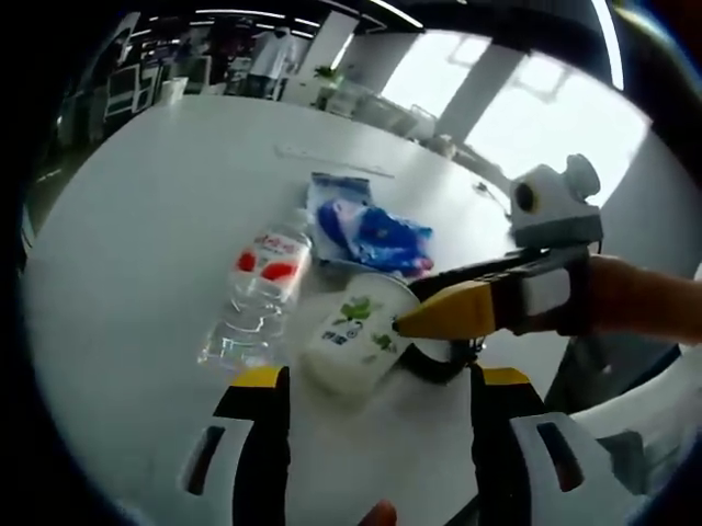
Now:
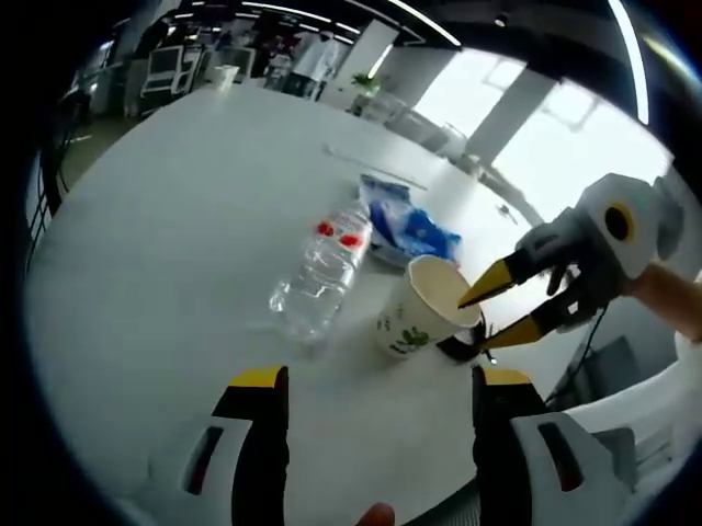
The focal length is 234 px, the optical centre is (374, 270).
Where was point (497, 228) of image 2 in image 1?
[475, 209]
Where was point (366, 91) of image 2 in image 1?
[330, 83]
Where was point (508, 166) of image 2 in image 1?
[481, 142]
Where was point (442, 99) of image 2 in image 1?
[408, 82]
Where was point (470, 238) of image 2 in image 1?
[445, 226]
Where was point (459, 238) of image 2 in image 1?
[430, 231]
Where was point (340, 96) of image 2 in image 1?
[304, 91]
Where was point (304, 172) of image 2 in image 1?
[247, 182]
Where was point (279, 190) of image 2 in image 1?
[217, 209]
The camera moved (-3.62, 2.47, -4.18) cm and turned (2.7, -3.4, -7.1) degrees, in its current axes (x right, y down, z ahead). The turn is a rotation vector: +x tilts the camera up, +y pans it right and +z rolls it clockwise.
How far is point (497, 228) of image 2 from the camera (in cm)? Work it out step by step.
Same point in image 1: (475, 209)
Lens distortion: too large to triangulate
Depth ≈ 77.3 cm
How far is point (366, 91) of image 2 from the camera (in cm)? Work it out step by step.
Same point in image 1: (330, 83)
Lens distortion: too large to triangulate
Depth ≈ 257.8 cm
